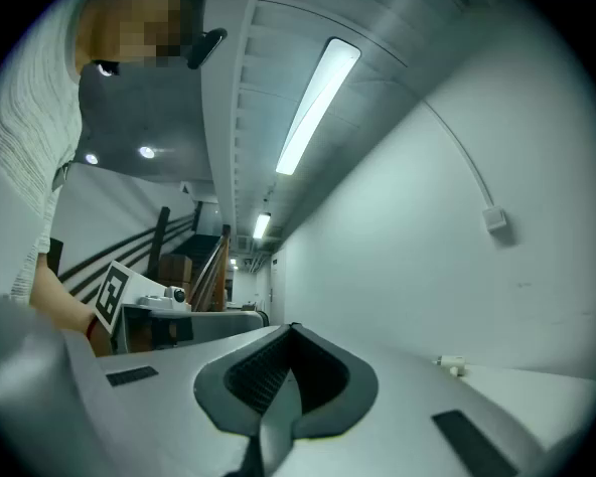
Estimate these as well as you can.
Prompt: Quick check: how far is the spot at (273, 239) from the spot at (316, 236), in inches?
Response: 69.2 in

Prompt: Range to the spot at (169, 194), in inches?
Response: 96.8 in

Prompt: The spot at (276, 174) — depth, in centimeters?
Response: 186.7 cm

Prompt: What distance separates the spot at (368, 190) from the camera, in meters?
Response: 1.089 m

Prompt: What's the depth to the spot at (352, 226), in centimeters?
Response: 122.9 cm

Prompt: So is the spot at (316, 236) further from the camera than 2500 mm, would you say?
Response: no

